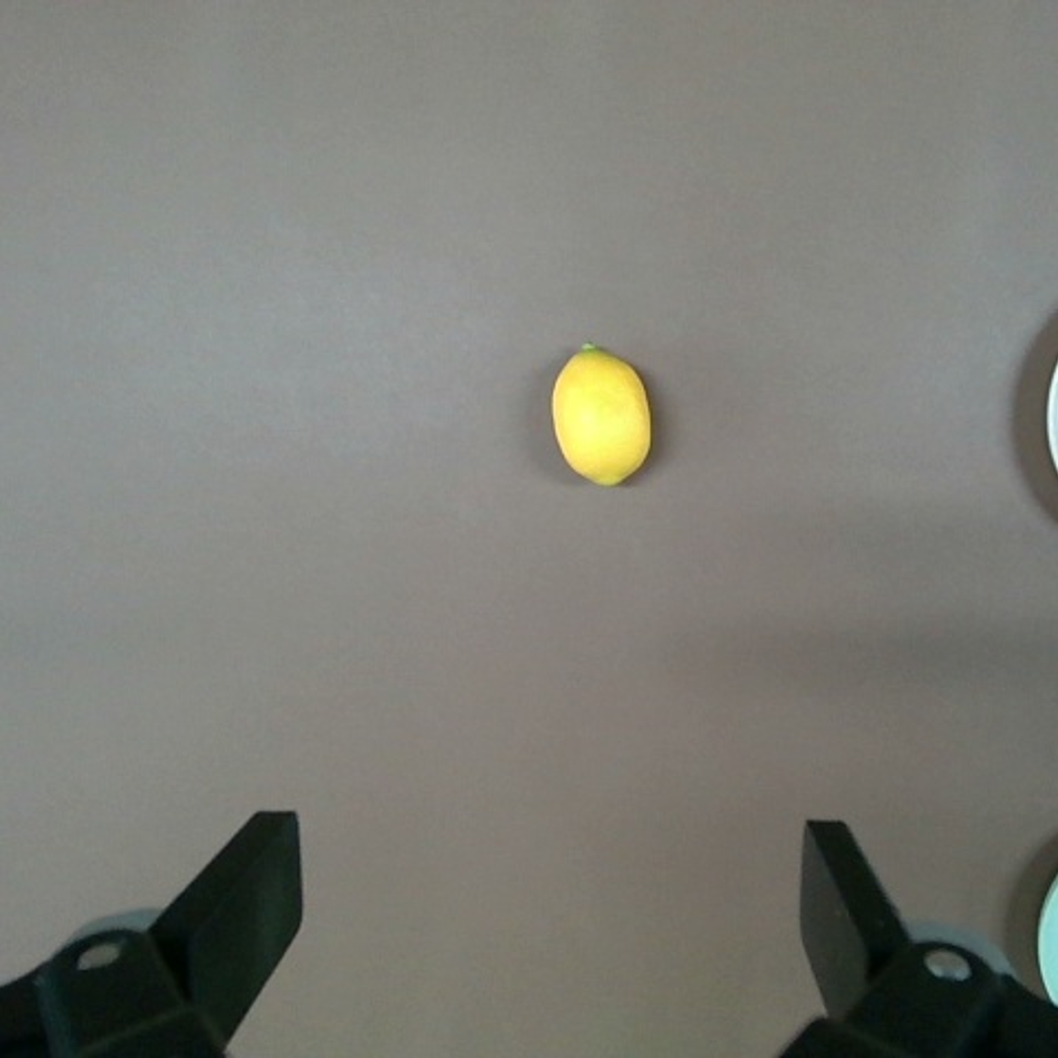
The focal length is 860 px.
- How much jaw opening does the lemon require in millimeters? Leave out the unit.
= 60
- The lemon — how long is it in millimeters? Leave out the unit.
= 87
